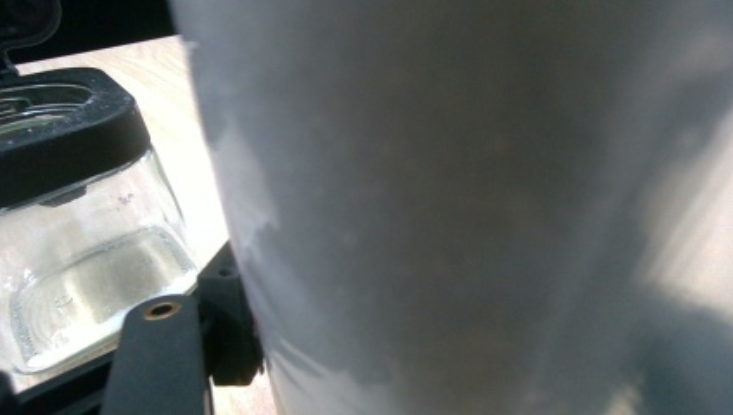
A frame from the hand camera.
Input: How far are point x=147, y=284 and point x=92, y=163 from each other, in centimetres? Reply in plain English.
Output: The estimated distance from point x=92, y=163 to point x=147, y=284 is 7.6 cm.
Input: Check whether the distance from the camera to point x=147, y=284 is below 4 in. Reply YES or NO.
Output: NO
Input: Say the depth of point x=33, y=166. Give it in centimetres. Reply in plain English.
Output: From where the picture was taken, point x=33, y=166 is about 10.0 cm away.
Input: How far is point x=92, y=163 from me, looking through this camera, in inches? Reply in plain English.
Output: Point x=92, y=163 is at a depth of 4.3 in.
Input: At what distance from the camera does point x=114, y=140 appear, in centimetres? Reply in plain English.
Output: Looking through the camera, point x=114, y=140 is about 11.2 cm away.
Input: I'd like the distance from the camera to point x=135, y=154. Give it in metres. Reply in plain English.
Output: Point x=135, y=154 has a depth from the camera of 0.119 m.
